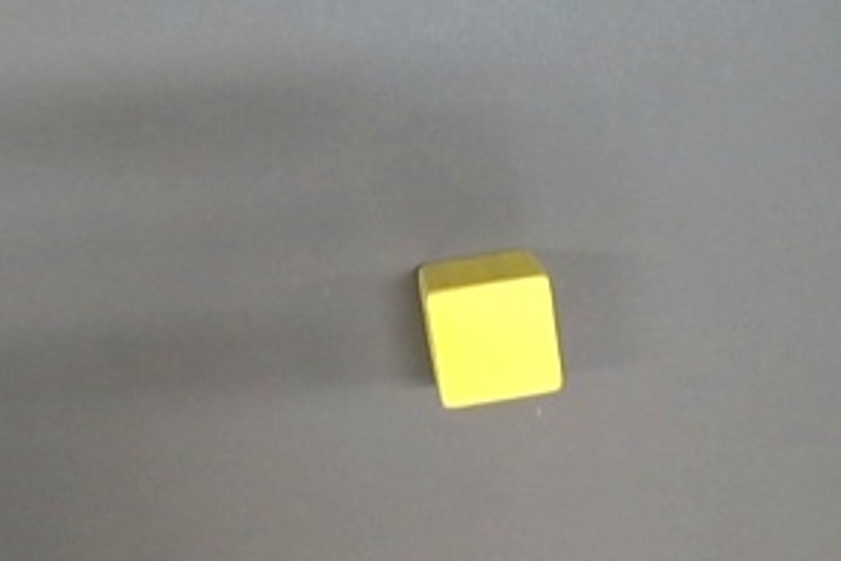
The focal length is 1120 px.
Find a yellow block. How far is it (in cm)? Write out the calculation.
Location: (489, 325)
Opposite edges: (479, 255), (503, 400)
Span in the image = √((503 − 479)² + (400 − 255)²) = 147 px
Real span ≈ 6.2 cm
Distance = focal length × real span / span in the image = 1120 × 6.2 / 147 = 47.2 cm
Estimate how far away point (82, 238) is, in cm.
47.8
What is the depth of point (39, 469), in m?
0.50
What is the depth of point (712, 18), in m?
0.46
